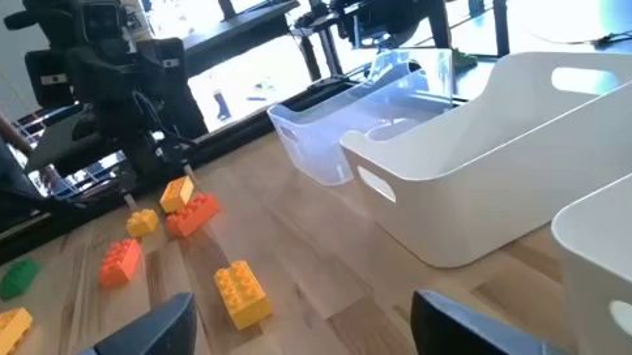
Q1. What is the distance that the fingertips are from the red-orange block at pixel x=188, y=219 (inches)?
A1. The red-orange block at pixel x=188, y=219 lies roughly 17 inches from the fingertips.

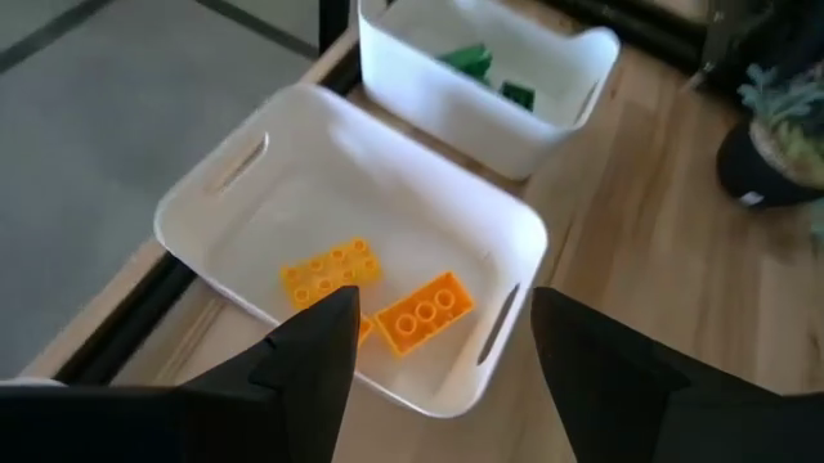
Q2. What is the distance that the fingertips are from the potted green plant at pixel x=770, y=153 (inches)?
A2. The potted green plant at pixel x=770, y=153 lies roughly 16 inches from the fingertips.

